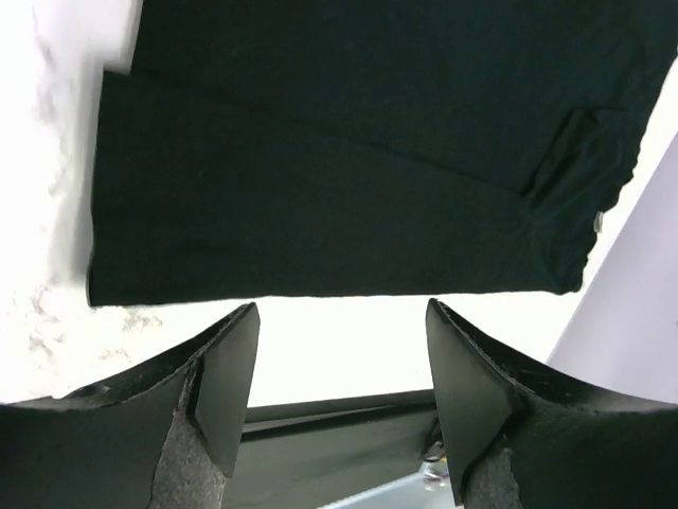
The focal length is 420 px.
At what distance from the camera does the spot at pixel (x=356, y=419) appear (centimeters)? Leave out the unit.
45.4
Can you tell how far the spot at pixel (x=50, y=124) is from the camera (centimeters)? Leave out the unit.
18.3
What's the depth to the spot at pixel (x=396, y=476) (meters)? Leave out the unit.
0.572
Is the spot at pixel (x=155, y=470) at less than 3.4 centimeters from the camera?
No.
